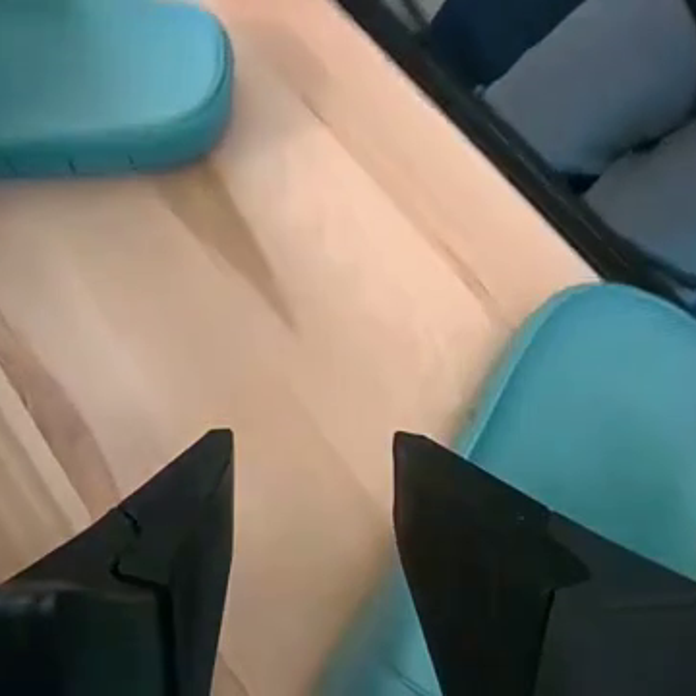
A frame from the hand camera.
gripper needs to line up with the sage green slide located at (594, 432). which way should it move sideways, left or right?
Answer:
right
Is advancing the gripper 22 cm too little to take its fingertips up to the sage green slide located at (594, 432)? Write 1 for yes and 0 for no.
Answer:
0
